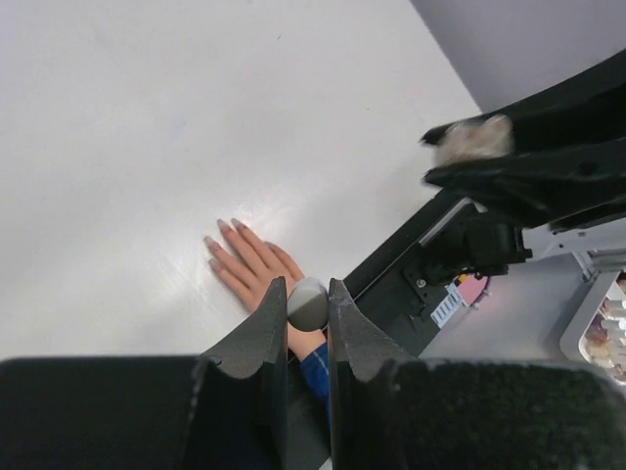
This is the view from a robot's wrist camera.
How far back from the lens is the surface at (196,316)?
474 millimeters, roughly.
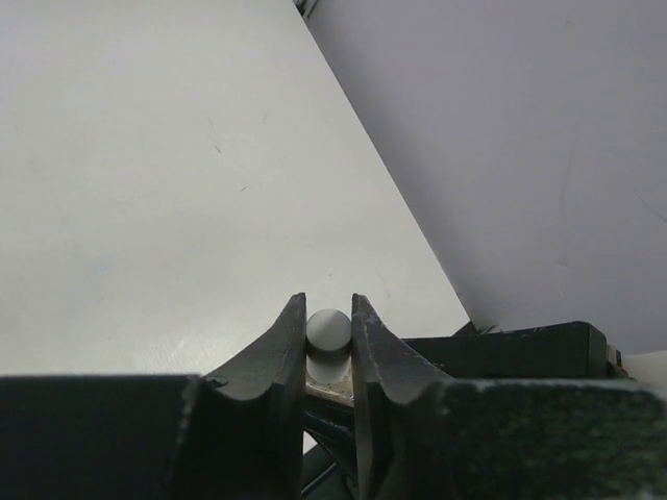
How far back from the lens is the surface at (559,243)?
607 millimeters, roughly.
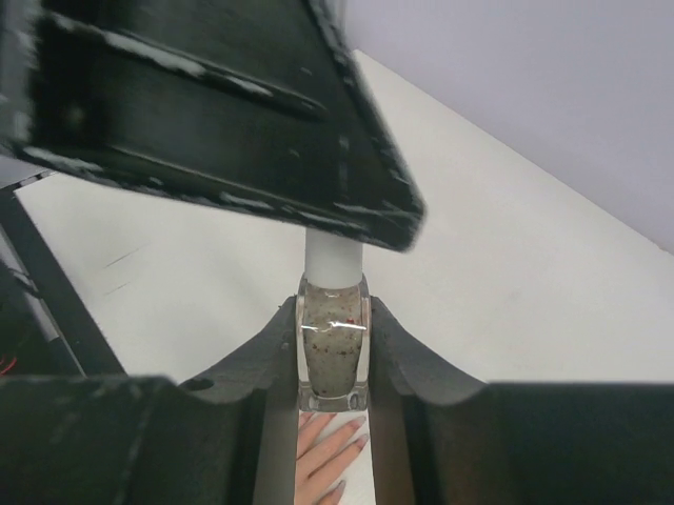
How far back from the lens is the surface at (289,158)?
90 millimeters, roughly.
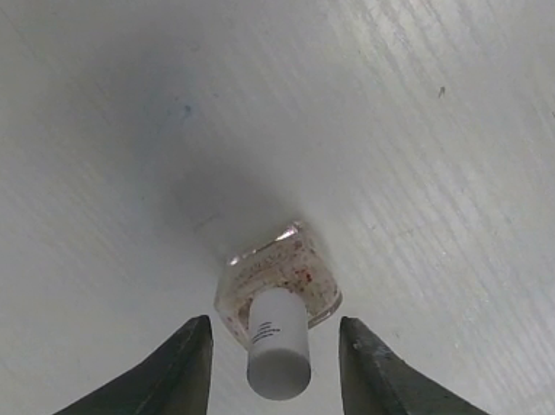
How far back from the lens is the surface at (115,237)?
190 millimeters, roughly.
